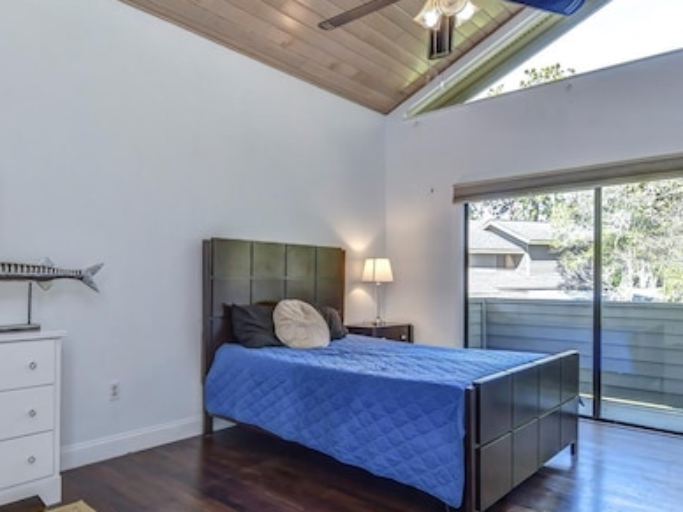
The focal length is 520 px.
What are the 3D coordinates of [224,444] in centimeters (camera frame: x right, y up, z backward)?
(-85, -134, -366)

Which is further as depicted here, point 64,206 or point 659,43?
point 659,43

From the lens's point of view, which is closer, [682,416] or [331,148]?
[682,416]

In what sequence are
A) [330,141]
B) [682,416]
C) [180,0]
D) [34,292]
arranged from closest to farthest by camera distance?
1. [34,292]
2. [180,0]
3. [682,416]
4. [330,141]

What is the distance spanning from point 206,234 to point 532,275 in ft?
9.70

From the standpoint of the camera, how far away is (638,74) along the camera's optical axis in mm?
4316

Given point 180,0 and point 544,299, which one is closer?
point 180,0

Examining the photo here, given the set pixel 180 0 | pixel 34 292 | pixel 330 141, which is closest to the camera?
pixel 34 292

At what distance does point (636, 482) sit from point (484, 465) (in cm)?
127

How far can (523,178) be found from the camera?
15.9 ft

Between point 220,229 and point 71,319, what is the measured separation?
1.33 meters

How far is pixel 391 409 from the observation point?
2.70 m

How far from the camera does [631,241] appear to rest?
4.43 m

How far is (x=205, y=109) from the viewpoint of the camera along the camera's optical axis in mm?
3882

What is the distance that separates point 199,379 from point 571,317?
3171 millimetres

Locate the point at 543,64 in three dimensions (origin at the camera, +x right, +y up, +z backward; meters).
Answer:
(1.82, 1.77, -4.87)

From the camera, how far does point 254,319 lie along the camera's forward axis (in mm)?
3840

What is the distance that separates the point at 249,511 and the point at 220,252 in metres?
1.84

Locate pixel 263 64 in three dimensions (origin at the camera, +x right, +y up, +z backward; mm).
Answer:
(-691, 1662, -4354)

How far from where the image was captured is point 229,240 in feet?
12.9

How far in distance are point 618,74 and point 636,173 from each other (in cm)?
84

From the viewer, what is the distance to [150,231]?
3.51 metres

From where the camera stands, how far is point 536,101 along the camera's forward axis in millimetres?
4791
